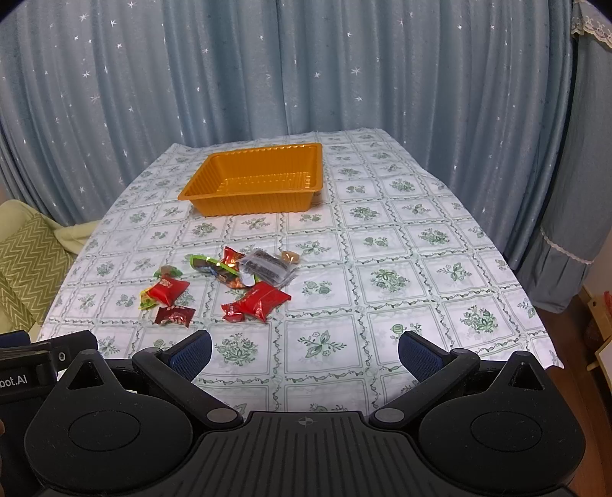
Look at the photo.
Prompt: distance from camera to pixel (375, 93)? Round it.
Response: Roughly 33 in

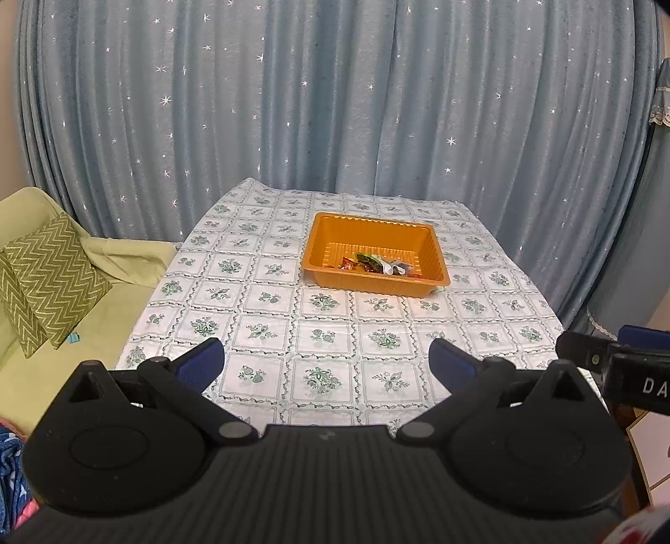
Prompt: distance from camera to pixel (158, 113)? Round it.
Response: Roughly 33 in

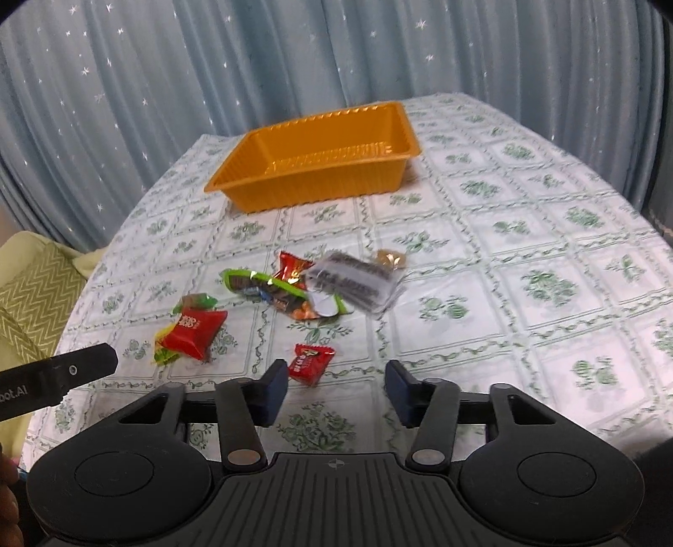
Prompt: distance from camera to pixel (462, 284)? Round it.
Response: Roughly 10 in

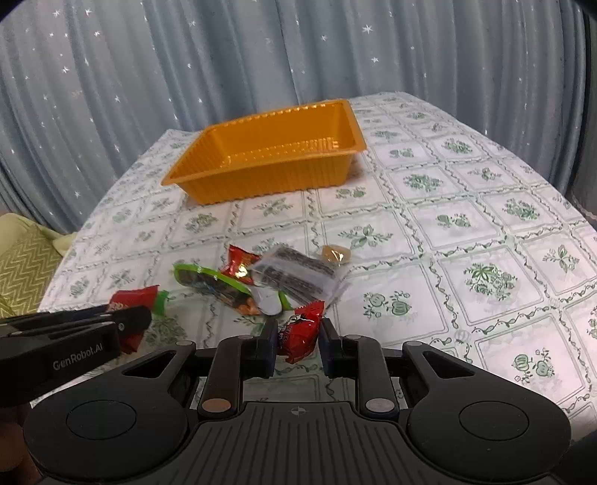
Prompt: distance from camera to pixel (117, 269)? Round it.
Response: Roughly 13 in

